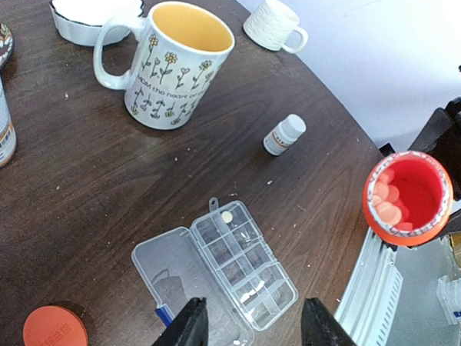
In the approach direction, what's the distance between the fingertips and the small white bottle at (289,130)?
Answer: 26.0 cm forward.
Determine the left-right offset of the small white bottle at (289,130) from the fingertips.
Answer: It comes to 4.3 cm to the right.
